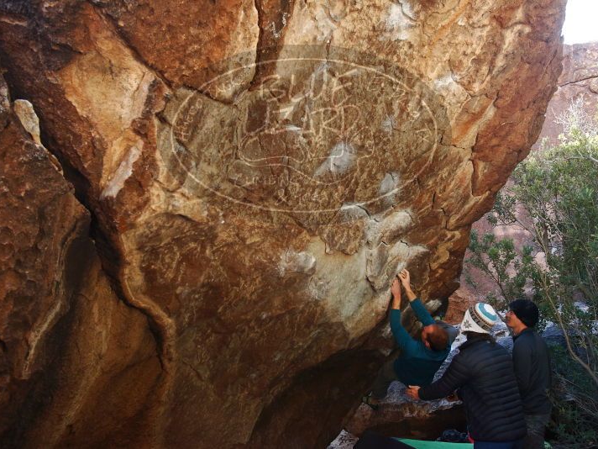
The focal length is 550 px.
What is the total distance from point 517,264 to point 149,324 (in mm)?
4908

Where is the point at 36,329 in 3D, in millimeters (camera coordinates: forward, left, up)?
(2922, 1376, -548)

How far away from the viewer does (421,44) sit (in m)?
3.74

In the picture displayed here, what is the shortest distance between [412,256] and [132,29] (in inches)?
122

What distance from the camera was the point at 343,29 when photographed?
11.1 feet

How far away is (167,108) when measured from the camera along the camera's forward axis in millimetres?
2974

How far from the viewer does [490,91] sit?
4.19 m

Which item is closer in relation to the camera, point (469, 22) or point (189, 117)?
point (189, 117)

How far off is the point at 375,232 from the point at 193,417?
194cm

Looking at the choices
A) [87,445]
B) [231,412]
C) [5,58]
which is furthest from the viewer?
[231,412]

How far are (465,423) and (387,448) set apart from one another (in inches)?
79.2

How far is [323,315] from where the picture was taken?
4.36 metres

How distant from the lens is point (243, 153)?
340cm

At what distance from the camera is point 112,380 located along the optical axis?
3.45 meters

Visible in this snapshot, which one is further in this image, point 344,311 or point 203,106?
point 344,311

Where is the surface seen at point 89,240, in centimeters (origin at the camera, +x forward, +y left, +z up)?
(316, 119, -9)

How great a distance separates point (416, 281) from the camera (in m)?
5.10

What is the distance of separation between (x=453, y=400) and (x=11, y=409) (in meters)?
4.19

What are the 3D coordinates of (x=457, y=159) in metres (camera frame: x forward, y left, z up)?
(4.55, -1.30, 0.54)

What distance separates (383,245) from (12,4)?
9.98 ft

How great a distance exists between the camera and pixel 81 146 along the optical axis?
9.42 feet

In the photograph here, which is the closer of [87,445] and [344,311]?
[87,445]

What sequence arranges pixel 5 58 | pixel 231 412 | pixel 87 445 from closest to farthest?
pixel 5 58 → pixel 87 445 → pixel 231 412
